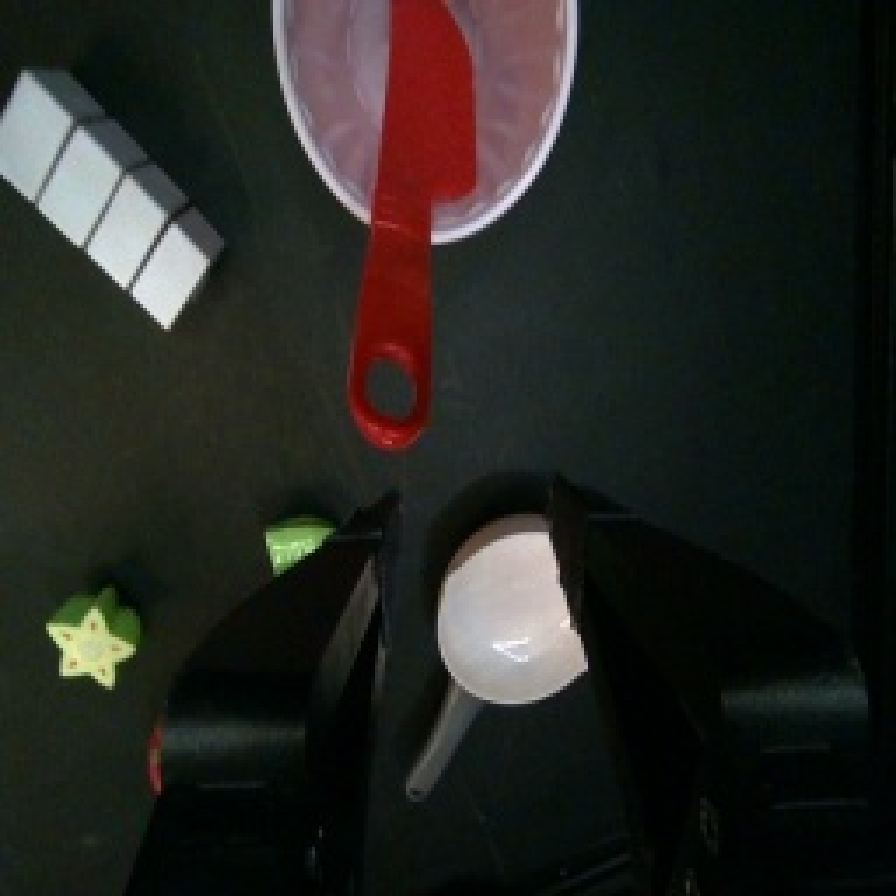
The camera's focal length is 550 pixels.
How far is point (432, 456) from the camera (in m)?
0.391
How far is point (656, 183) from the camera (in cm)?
35.1
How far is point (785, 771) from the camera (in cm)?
6.9
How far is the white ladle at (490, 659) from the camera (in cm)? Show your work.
True size ≈ 11.0 cm
Endpoints: (437, 650), (575, 675)
Apparent size = sqrt((575 - 437)^2 + (675 - 650)^2) = 140 px
Depth = focal length * true size / apparent size = 550 * 11.0 / 140 = 43.2 cm
